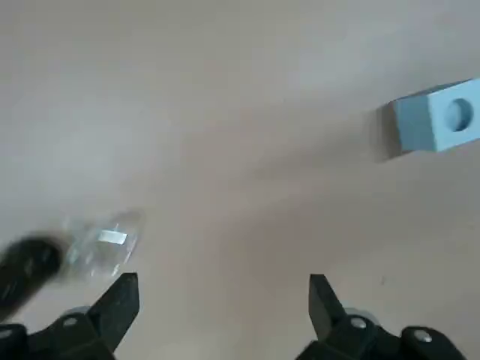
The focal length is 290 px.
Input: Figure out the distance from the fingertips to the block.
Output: ~438 mm.
